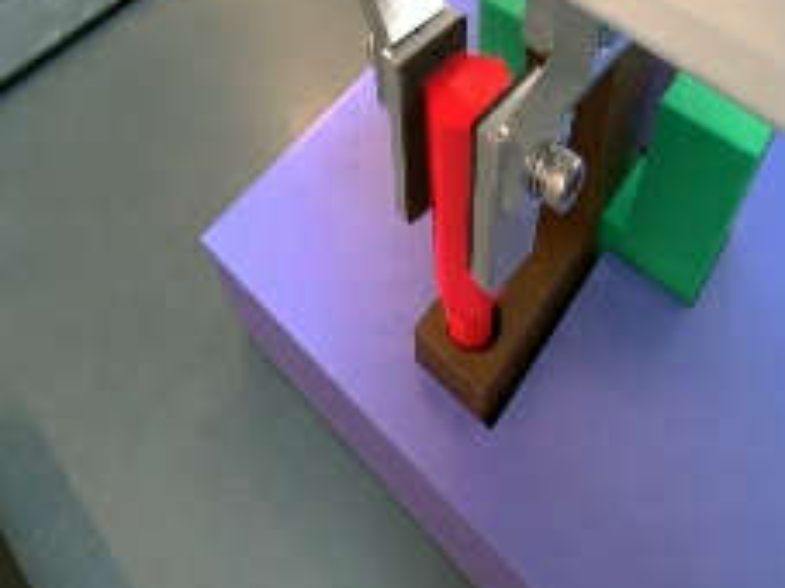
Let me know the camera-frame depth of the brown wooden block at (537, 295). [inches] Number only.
7.5
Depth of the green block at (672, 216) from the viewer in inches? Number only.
7.0
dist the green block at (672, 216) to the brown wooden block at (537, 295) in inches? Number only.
1.9
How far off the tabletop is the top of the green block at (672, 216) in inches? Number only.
4.3
